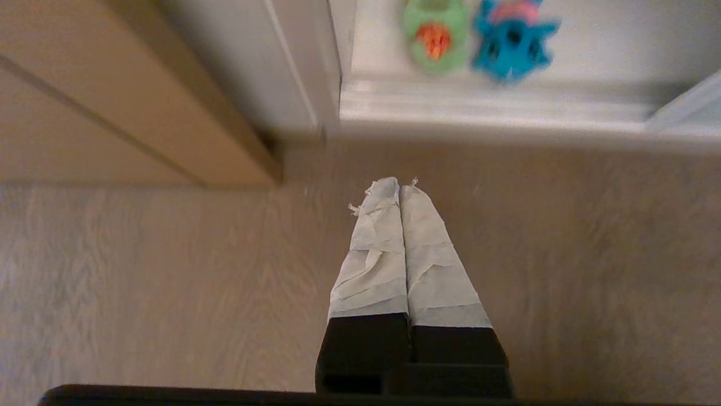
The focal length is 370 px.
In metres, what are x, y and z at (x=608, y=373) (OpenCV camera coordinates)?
(0.466, 0.313, 0.676)

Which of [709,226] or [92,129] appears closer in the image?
[92,129]

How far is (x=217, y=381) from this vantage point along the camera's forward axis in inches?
28.12

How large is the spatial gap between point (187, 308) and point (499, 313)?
0.633 meters

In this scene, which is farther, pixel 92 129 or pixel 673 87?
pixel 673 87

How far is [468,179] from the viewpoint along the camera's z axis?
77.9cm

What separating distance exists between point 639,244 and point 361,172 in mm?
588

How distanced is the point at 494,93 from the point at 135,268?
2.753 ft

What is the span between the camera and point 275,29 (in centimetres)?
46.7

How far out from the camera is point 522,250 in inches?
29.09

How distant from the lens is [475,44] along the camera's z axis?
739mm

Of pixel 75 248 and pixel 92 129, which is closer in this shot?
pixel 92 129

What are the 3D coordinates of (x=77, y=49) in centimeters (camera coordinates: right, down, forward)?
(-25.3, -14.0, 32.1)

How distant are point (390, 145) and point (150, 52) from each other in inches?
21.35

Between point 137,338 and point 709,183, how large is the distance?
1.235 m

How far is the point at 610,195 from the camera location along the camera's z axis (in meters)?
0.758

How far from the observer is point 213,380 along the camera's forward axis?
71.7cm

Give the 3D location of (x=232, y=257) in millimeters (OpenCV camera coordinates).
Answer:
(-271, 107, 766)

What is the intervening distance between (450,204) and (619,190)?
358 mm

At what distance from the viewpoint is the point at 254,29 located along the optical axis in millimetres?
460

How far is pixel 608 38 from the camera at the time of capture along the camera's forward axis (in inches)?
29.25
